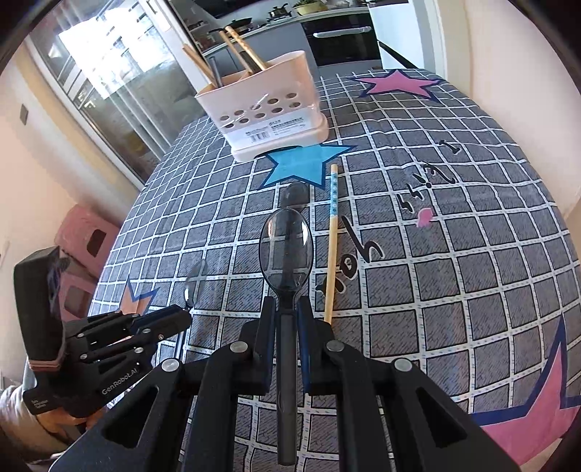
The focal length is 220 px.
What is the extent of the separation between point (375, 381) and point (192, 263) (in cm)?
23.7

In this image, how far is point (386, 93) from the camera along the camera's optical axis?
32.0cm

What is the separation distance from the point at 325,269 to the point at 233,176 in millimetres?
211

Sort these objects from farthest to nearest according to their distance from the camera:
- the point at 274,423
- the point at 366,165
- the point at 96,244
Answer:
the point at 96,244 > the point at 366,165 > the point at 274,423

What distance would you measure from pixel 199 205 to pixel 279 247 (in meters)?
0.224

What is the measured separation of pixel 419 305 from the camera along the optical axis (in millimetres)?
144

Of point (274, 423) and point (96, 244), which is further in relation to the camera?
point (96, 244)

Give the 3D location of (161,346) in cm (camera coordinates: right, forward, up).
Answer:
(-13.8, 20.5, -11.0)

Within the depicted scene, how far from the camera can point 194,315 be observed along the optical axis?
0.212 m

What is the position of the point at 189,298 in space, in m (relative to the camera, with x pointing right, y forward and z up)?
(-0.105, 0.226, -0.056)

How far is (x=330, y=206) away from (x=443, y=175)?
0.448ft

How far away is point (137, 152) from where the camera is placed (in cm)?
84.1

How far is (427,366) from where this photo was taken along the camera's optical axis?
0.118 metres

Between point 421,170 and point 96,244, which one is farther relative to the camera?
point 96,244

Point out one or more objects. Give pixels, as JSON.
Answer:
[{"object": "pink stool", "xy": [87, 240]}]

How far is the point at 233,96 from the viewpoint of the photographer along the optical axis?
0.231 metres

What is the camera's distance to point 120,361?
0.105m

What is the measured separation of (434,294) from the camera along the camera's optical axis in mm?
143
